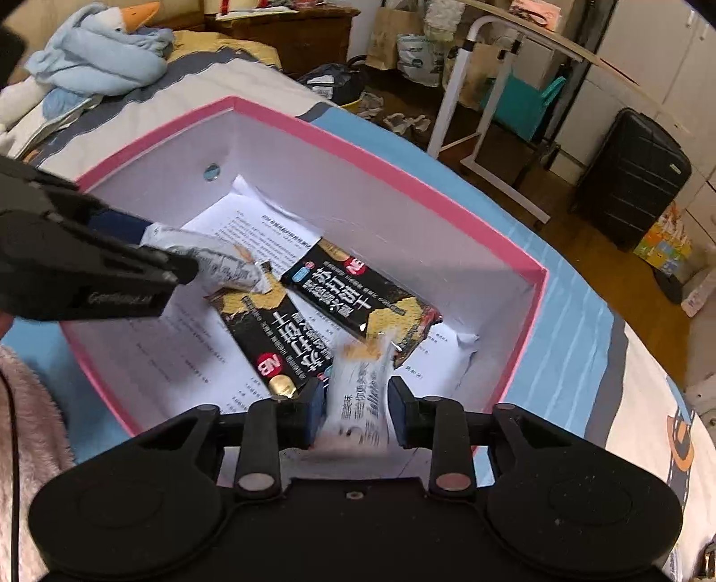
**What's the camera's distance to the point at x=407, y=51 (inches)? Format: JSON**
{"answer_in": 43.6}

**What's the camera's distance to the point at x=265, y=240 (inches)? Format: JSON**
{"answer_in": 11.5}

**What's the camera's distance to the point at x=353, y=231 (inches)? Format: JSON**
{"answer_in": 10.5}

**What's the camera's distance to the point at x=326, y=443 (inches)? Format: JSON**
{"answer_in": 5.0}

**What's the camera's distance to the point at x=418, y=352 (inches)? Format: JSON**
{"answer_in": 10.1}

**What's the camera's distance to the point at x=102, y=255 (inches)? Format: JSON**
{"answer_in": 3.8}

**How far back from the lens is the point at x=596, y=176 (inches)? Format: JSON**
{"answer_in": 38.5}

